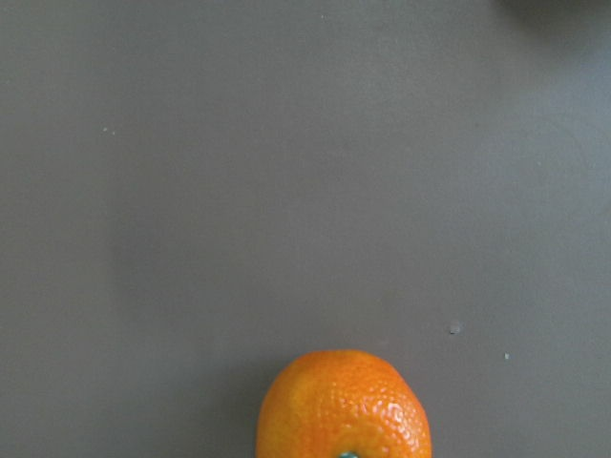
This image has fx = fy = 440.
- What distance separates point (95, 131) from the camera? Answer in a sentence.
- From the viewpoint of this photo, point (95, 131) is 23.2 cm away.
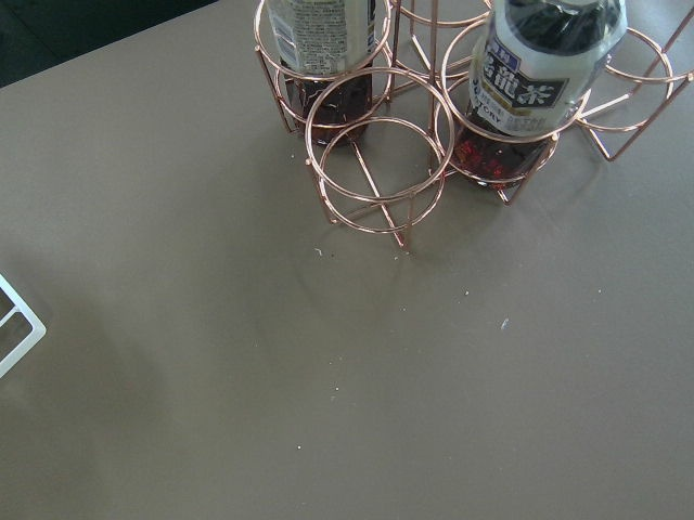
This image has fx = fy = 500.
- What distance separates point (142, 93) from the camera? Answer in a sentence.
- From the viewpoint of this photo, point (142, 93) is 44.6 cm away.
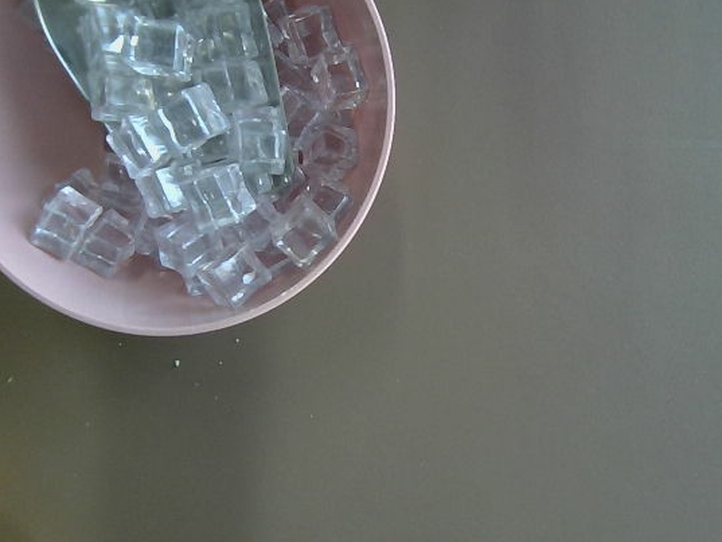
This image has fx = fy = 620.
- What distance separates point (593, 250) from the camera? Answer in a sentence.
- From the viewpoint of this photo, point (593, 250) is 35.4 cm away.
